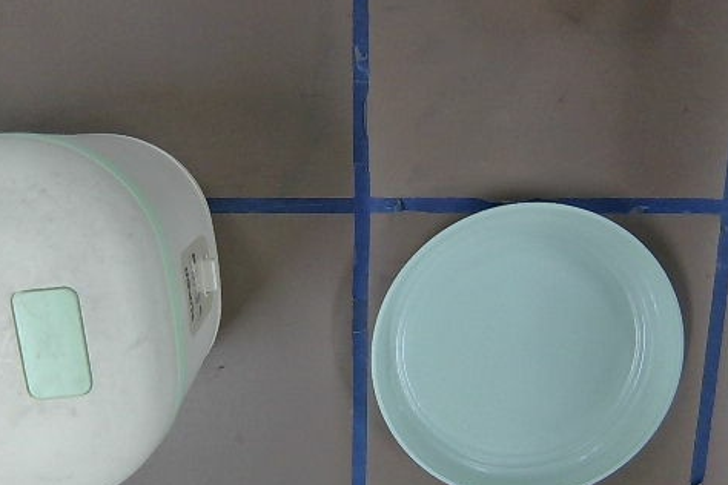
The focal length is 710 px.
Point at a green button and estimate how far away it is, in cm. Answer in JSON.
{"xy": [46, 315], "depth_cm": 28.0}
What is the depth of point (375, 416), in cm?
48.8
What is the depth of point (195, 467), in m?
0.494
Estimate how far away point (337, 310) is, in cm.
47.2
